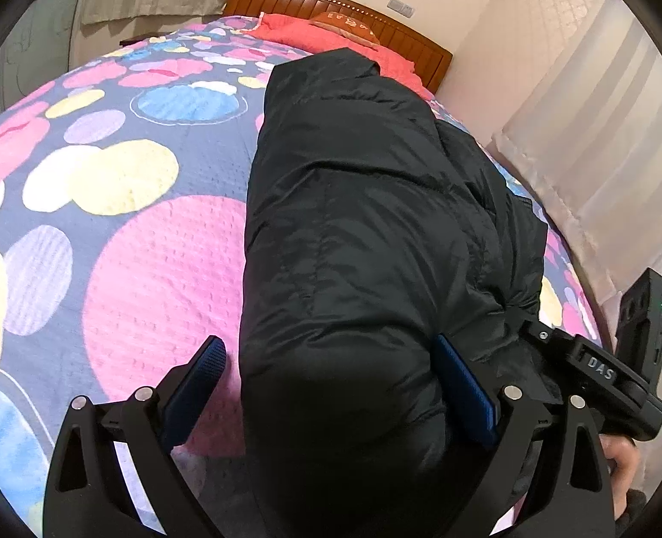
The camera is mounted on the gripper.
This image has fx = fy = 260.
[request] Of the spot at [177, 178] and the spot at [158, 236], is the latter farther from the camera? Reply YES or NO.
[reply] NO
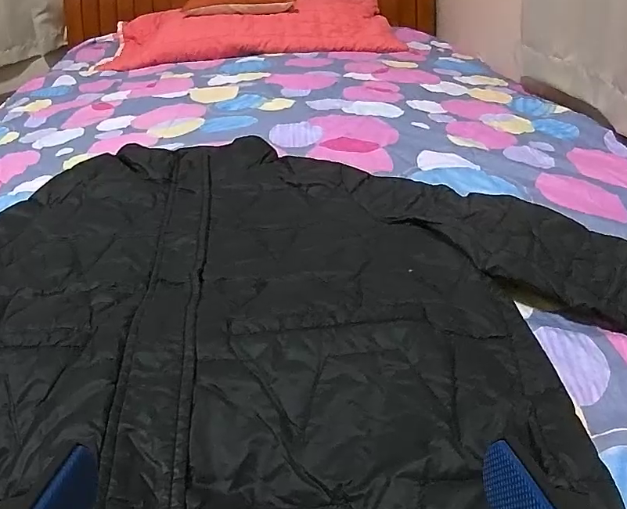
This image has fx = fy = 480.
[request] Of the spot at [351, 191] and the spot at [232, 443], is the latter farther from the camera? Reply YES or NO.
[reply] NO
